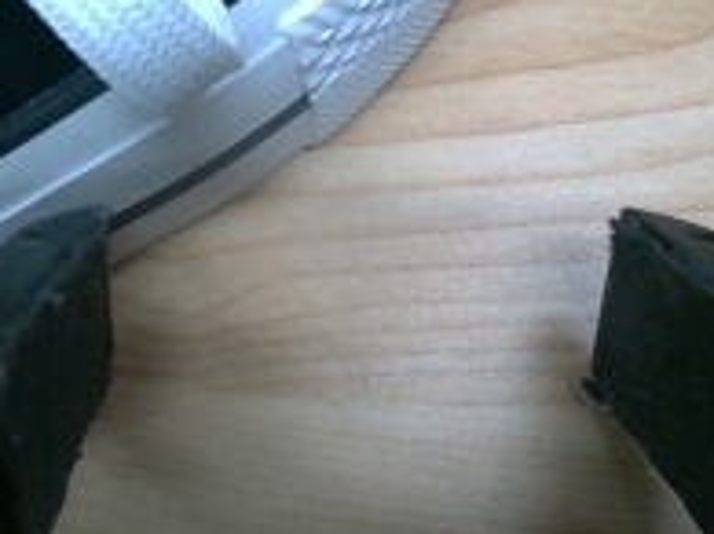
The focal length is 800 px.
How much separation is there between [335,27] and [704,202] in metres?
0.06

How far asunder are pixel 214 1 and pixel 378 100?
4.9cm

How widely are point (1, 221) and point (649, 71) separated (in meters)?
0.10

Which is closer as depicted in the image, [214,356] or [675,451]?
[675,451]

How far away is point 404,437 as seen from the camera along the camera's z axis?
104 millimetres

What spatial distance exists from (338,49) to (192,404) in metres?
0.05

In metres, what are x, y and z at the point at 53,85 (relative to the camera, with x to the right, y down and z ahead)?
(-0.034, -0.020, 0.085)

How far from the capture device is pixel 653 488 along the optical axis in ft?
0.34

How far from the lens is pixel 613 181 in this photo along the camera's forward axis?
12.4cm

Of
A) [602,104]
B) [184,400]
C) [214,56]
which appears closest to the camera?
[214,56]

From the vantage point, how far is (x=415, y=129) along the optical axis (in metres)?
0.12

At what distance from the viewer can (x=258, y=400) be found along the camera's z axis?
0.10m

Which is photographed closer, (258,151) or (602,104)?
(258,151)

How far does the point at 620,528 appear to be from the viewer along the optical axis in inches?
4.02

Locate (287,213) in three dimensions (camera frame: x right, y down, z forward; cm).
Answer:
(-1.0, -0.8, 11.7)

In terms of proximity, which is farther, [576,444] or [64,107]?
[576,444]

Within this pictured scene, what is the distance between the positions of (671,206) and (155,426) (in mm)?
81

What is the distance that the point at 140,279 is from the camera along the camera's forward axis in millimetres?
110

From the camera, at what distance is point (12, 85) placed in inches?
3.27

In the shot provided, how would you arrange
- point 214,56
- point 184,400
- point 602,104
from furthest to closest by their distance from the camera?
1. point 602,104
2. point 184,400
3. point 214,56

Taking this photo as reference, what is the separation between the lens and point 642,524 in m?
0.10

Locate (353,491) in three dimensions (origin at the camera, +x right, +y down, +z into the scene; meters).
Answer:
(-0.001, 0.028, 0.101)

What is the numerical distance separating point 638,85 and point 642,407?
64 mm
